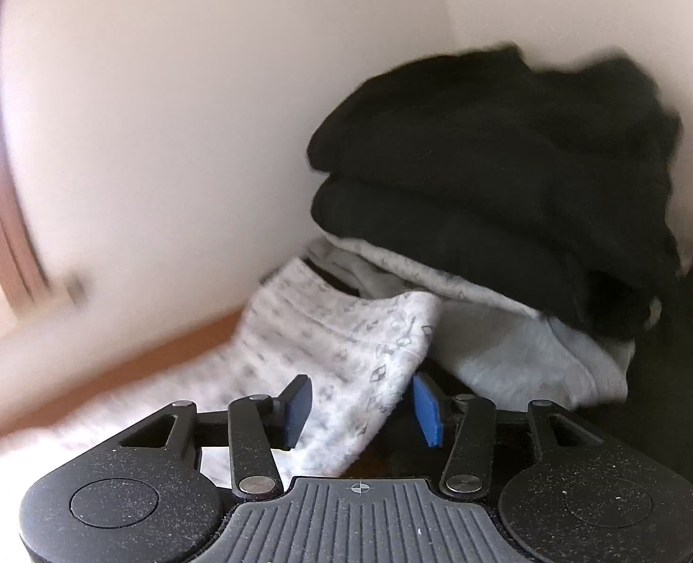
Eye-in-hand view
1. From the camera, how far is the spot at pixel (104, 149)?
284 millimetres
2. What's the range from the camera to the spot at pixel (345, 256)?
289 millimetres
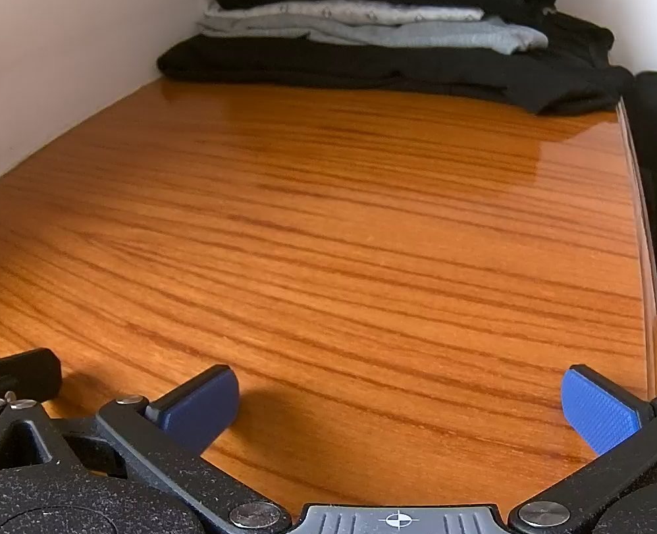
3. From the camera, how far is the spot at pixel (646, 286)?
184 millimetres
4. What's the range from the camera to the spot at pixel (356, 96)?
360 millimetres
